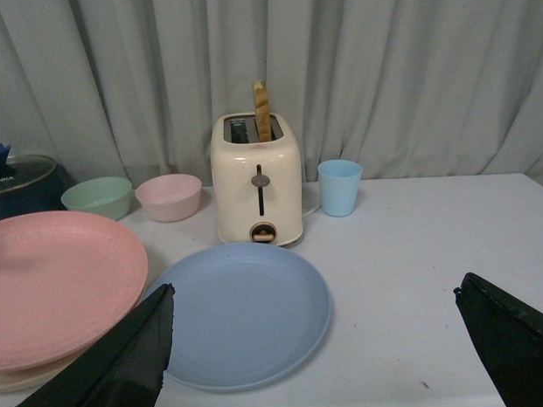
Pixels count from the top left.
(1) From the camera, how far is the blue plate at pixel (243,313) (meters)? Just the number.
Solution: 0.428
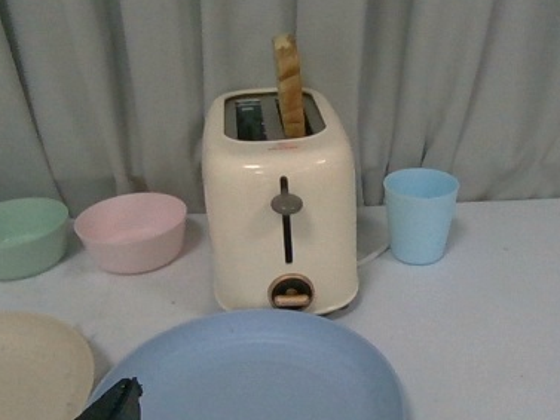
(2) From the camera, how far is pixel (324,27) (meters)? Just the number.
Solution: 0.605
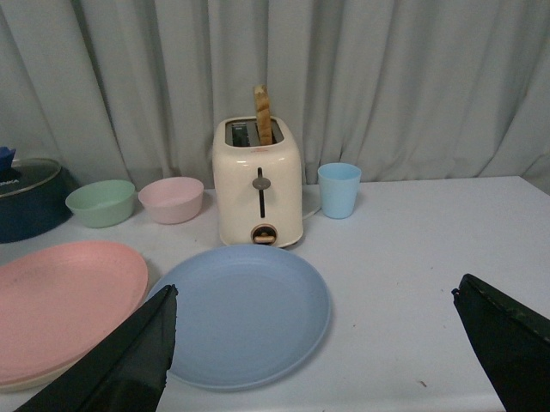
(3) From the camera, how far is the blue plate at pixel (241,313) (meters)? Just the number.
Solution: 0.430
